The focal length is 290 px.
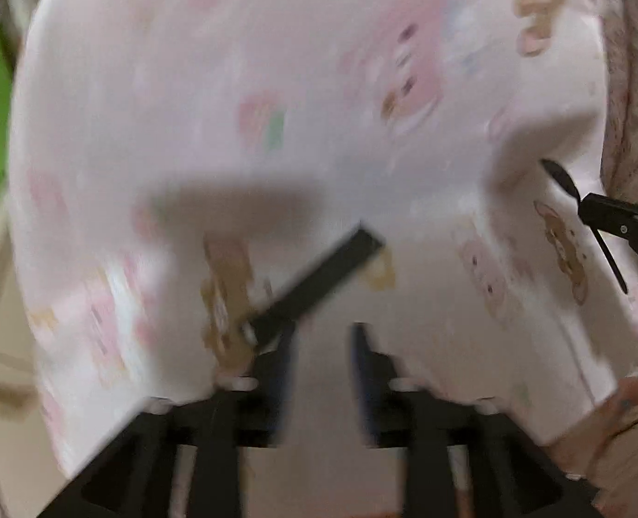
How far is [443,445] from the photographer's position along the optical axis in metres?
0.053

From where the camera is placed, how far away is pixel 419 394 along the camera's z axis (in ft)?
0.243

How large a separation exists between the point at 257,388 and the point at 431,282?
136 mm

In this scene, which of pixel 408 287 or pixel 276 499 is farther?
pixel 408 287

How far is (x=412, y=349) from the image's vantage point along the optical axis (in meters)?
0.158

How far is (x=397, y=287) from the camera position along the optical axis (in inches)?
6.87

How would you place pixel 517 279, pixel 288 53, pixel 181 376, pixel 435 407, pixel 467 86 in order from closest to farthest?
pixel 435 407, pixel 288 53, pixel 467 86, pixel 181 376, pixel 517 279

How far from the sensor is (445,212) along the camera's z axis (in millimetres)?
193

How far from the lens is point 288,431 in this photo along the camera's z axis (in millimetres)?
138

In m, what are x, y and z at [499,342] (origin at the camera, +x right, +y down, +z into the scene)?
(0.120, 0.056, 0.156)

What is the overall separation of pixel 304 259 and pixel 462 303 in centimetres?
10.8

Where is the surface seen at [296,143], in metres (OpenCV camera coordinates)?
(-0.010, -0.053, 0.125)

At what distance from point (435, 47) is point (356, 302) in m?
0.146

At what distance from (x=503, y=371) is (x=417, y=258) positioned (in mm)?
99

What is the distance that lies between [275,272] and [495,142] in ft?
0.541

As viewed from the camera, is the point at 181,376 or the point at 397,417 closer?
the point at 397,417

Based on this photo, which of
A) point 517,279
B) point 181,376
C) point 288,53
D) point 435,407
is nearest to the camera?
point 435,407

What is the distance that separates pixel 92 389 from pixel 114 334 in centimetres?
4.8

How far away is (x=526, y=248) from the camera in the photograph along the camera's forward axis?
183 millimetres

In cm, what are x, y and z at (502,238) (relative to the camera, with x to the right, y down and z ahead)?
(14.2, -1.5, 18.8)

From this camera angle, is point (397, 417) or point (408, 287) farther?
point (408, 287)

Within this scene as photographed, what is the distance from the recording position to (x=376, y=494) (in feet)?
0.390

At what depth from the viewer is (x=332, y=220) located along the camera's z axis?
178 millimetres
